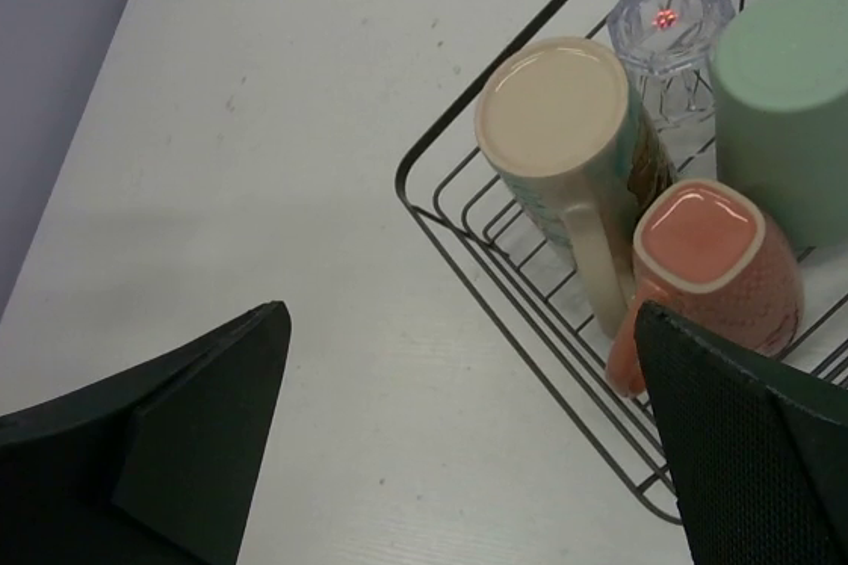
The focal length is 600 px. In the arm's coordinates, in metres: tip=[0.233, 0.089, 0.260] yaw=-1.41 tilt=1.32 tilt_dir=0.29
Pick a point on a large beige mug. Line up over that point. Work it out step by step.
Large beige mug: pixel (558, 123)
Where the gripper would land: (621, 391)
Offset right in the image: about 0.002 m
Offset up in the image: about 0.106 m
Image right, in the arm's axes = (cos(yaw), sin(yaw)) = (cos(-1.41), sin(-1.41)) = (0.160, -0.987)
Image up, in the arm's axes = (-sin(yaw), cos(yaw)) = (0.987, 0.160)
Move = offset right * image right + offset up * image up = 0.002 * (0.160, -0.987) + 0.106 * (0.987, 0.160) = (0.105, 0.015) m
Goal = tip + move = (0.233, 0.089) + (0.105, 0.015) = (0.338, 0.104) m
Distance to move = sqrt(0.105^2 + 0.015^2) = 0.106 m
Lined up to begin with (within 0.02 m)? 0.106 >= 0.02, so no
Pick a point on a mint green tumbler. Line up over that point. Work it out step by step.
Mint green tumbler: pixel (800, 108)
Where the gripper would land: (621, 391)
Offset right in the image: about 0.096 m
Offset up in the image: about 0.092 m
Image right, in the arm's axes = (cos(yaw), sin(yaw)) = (cos(-1.41), sin(-1.41)) = (0.160, -0.987)
Image up, in the arm's axes = (-sin(yaw), cos(yaw)) = (0.987, 0.160)
Move = offset right * image right + offset up * image up = 0.096 * (0.160, -0.987) + 0.092 * (0.987, 0.160) = (0.106, -0.080) m
Goal = tip + move = (0.233, 0.089) + (0.106, -0.080) = (0.339, 0.009) m
Distance to move = sqrt(0.106^2 + (-0.080)^2) = 0.133 m
Lined up to begin with (within 0.02 m)? 0.133 >= 0.02, so no
